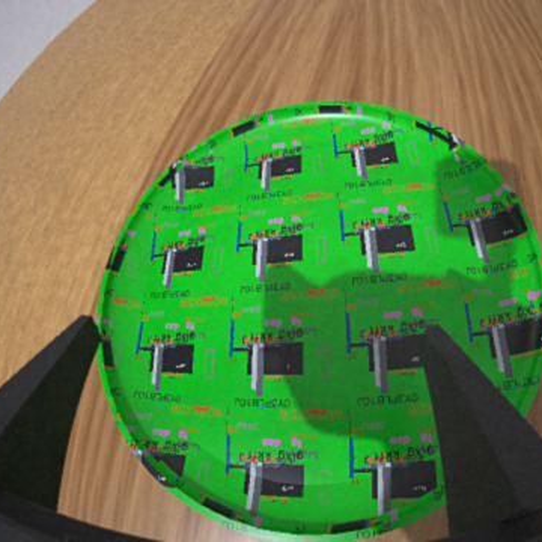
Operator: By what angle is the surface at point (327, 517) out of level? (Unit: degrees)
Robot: 33
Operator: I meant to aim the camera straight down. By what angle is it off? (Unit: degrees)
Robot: 28
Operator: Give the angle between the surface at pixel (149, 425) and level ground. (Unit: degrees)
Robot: 28
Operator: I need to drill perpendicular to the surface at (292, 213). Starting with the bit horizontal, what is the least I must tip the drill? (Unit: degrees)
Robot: 90
